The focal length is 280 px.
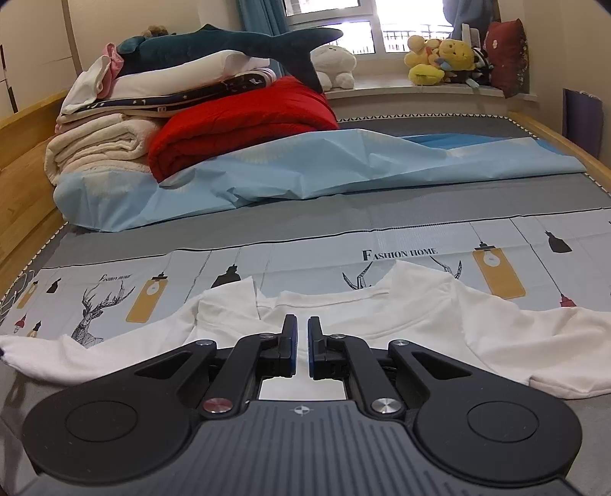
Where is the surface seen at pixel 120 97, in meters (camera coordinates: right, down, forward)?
(-0.637, -0.556, 0.733)

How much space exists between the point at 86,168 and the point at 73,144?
0.600 feet

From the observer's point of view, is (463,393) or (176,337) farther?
(176,337)

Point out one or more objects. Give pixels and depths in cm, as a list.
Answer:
- plush shark (229, 42): 71.1 cm
- red blanket (244, 122): 66.3 cm
- small white long-sleeved shirt (382, 317): 36.3 cm
- crumpled light blue sheet (344, 168): 63.0 cm
- printed sheet (420, 244): 45.8 cm

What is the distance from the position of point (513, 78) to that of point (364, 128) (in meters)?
0.775

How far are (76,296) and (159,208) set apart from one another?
0.355 meters

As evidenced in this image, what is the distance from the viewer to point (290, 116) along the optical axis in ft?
2.168

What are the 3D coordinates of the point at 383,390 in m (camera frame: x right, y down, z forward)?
(0.020, 0.033, 0.063)

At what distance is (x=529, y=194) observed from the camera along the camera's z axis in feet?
1.642

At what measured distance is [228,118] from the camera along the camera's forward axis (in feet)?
2.155

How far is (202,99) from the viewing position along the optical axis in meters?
0.738

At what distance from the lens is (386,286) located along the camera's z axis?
40.1cm

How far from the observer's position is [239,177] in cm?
69.2

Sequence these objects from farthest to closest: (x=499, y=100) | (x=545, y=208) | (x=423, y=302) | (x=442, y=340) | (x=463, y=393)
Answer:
(x=499, y=100), (x=545, y=208), (x=423, y=302), (x=442, y=340), (x=463, y=393)

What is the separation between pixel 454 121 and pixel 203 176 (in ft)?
3.166

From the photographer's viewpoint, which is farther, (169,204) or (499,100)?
(499,100)

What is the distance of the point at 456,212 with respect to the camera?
504mm

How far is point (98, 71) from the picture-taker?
0.656m
